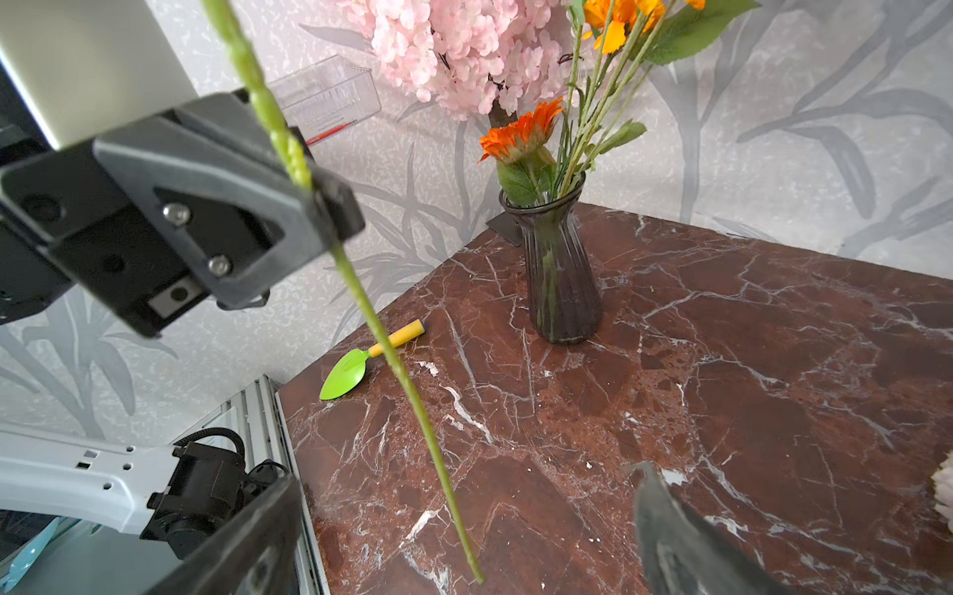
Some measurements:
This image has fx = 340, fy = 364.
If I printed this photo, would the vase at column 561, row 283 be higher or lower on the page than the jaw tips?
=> higher
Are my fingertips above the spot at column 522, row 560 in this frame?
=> yes
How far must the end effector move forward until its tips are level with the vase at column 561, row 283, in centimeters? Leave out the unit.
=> 32.1
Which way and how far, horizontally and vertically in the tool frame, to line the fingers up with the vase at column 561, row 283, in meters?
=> right 0.116, down 0.083
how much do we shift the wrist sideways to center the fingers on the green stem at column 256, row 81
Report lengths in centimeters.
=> left 4.9
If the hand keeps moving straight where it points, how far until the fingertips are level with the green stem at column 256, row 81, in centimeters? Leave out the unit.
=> 2.7
